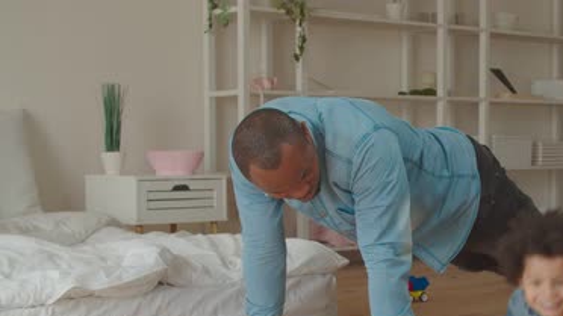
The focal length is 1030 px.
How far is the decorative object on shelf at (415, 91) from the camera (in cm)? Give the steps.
Opposite edges: (398, 92), (436, 92)
Actual span ≈ 22.7 cm
Span in the image = 436 - 398 = 38 px
Depth = focal length * actual span / span in the image = 1030 * 22.7 / 38 = 615.3 cm
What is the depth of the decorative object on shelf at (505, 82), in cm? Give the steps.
Opposite edges: (492, 67), (517, 93)
Actual span ≈ 23.7 cm
Span in the image = sqrt((517 - 492)^2 + (93 - 67)^2) = 36 px
Depth = focal length * actual span / span in the image = 1030 * 23.7 / 36 = 678.1 cm
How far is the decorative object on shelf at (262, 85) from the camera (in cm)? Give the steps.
Opposite edges: (251, 85), (277, 82)
Actual span ≈ 13.6 cm
Span in the image = sqrt((277 - 251)^2 + (85 - 82)^2) = 26 px
Depth = focal length * actual span / span in the image = 1030 * 13.6 / 26 = 538.8 cm
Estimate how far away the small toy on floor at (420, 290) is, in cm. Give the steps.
Opposite edges: (419, 276), (419, 302)
Actual span ≈ 11.1 cm
Span in the image = 302 - 276 = 26 px
Depth = focal length * actual span / span in the image = 1030 * 11.1 / 26 = 439.7 cm
